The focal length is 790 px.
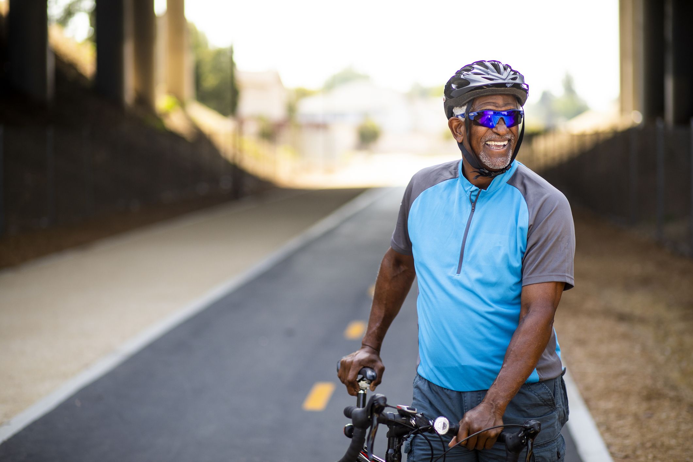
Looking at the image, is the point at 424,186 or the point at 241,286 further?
the point at 241,286

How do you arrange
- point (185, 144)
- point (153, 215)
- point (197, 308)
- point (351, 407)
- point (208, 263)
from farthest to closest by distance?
point (185, 144), point (153, 215), point (208, 263), point (197, 308), point (351, 407)

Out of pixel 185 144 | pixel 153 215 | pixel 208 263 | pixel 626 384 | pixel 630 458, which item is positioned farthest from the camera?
pixel 185 144

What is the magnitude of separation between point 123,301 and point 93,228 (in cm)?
903

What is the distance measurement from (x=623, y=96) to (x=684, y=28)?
2186 cm

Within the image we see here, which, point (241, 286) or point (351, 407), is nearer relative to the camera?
point (351, 407)

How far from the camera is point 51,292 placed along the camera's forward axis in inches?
436

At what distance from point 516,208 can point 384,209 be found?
848 inches

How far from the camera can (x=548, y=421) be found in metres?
2.75

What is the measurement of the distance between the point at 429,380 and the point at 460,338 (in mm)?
262

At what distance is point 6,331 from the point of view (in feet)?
28.9

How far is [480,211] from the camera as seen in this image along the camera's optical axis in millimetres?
2699

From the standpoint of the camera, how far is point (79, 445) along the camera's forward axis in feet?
18.1

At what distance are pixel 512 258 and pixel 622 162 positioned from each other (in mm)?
19775

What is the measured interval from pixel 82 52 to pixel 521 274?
37814 millimetres

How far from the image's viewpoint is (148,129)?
102 ft

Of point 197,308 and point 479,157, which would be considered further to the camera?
point 197,308

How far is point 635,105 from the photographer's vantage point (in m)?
41.5

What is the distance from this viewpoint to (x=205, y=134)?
38219 mm

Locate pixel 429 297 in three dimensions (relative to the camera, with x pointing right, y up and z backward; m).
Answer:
(0.29, -0.23, -2.78)

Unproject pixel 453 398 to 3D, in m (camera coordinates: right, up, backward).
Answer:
(0.38, -0.59, -2.77)

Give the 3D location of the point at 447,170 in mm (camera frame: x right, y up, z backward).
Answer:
(376, 225, -2941)

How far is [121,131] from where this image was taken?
2778cm
